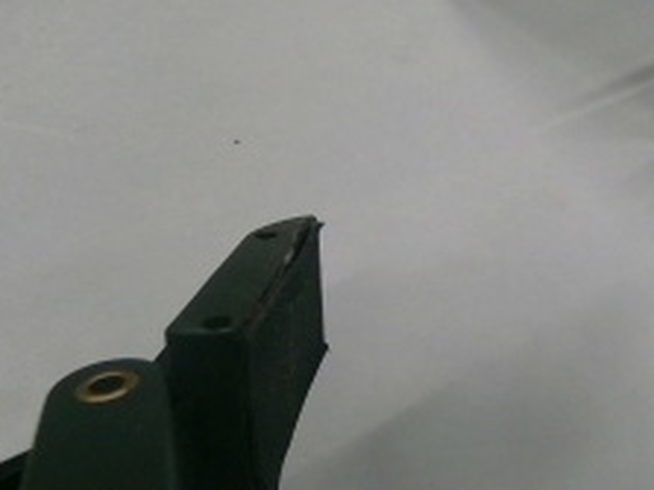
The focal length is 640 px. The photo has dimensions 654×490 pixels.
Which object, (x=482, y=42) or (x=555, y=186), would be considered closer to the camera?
(x=555, y=186)

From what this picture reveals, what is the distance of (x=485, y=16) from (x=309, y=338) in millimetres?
155

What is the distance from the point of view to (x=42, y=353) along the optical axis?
5.45 inches

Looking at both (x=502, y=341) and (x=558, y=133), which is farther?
(x=558, y=133)

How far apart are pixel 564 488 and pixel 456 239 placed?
60 millimetres

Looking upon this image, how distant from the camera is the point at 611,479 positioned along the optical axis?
0.109 m

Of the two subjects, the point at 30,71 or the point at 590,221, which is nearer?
the point at 590,221

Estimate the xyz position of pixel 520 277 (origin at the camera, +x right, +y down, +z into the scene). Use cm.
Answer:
(4.4, 0.7, 13.9)

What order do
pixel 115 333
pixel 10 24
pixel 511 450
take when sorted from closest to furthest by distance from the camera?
pixel 511 450 < pixel 115 333 < pixel 10 24

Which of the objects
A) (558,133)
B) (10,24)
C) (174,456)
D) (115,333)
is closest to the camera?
(174,456)

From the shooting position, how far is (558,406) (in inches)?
4.68

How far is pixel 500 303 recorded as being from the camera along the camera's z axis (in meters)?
0.135

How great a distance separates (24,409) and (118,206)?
5.2cm

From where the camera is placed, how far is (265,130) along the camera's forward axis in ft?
0.583

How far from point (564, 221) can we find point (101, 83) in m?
0.137

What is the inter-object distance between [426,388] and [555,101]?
0.100 meters

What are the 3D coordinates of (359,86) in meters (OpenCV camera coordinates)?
(0.010, -0.047, 0.188)

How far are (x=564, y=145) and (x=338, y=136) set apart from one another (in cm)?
6.2

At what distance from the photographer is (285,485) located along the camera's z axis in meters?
0.116

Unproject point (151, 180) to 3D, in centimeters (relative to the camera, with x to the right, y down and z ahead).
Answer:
(-4.3, -1.6, 16.8)

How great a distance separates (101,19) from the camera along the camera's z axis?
8.57 inches

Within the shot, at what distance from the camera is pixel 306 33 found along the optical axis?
0.677 feet

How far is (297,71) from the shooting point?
19.4 centimetres
